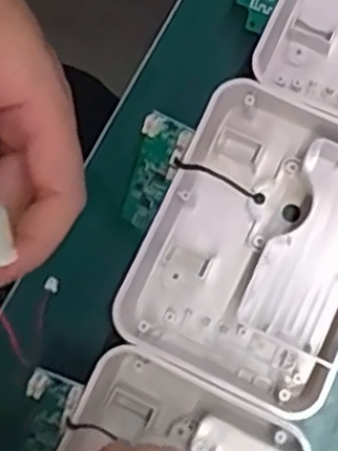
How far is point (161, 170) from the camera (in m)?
0.34
